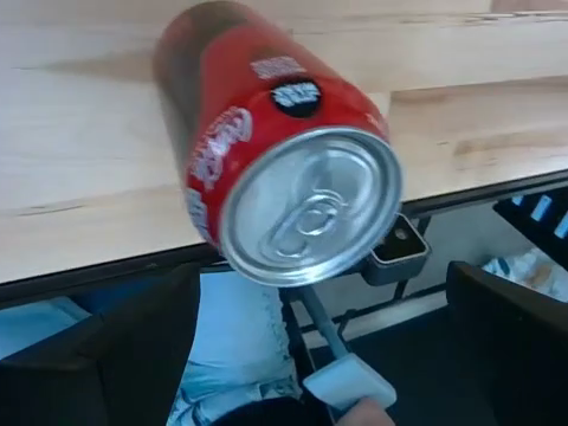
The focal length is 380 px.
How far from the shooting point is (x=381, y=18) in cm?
21.0

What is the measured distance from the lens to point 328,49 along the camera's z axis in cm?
21.0

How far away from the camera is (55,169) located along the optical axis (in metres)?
0.199

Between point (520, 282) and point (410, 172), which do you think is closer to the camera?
point (410, 172)

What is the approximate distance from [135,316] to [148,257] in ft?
0.644

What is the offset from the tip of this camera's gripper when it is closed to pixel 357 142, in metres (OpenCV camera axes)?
(0.008, -0.038, -0.011)

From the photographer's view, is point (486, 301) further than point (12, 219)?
No

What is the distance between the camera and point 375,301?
2128 mm

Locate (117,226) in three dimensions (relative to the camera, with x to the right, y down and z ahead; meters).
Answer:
(-0.101, 0.008, 0.234)

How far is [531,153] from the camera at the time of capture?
1.090ft

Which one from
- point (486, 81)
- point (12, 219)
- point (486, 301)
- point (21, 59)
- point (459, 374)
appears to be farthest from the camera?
point (459, 374)

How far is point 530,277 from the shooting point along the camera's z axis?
2.117m

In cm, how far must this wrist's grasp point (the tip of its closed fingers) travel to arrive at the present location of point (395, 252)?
17.5

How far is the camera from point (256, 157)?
9.1 centimetres

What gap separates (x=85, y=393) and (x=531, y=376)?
79 mm

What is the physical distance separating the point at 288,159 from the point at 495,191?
321mm

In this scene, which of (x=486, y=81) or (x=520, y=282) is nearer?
(x=486, y=81)

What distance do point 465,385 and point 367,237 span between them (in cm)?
220.5

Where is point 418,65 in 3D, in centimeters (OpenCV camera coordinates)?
(8.4, -9.2, 23.7)

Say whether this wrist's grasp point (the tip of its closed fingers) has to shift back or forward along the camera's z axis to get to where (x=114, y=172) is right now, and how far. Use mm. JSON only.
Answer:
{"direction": "forward", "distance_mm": 103}

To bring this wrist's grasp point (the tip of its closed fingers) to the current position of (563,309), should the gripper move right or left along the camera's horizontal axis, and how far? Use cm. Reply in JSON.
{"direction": "right", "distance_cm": 4.4}

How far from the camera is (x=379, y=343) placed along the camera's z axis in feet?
7.035

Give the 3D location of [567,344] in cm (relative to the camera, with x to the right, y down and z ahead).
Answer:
(4.8, 2.2, 6.4)

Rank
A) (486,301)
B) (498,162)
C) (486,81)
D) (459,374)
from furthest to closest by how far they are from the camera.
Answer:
(459,374) > (498,162) > (486,81) > (486,301)

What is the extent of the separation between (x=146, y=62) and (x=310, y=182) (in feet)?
0.417

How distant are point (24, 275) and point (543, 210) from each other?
681mm

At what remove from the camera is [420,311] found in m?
2.296
